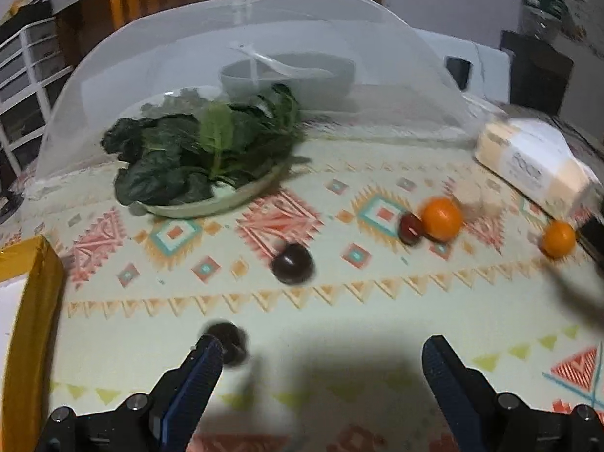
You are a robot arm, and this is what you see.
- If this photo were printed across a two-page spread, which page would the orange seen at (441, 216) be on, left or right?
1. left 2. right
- 2
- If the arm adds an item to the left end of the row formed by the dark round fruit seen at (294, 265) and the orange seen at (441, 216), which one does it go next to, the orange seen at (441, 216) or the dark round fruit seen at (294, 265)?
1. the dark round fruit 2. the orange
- 1
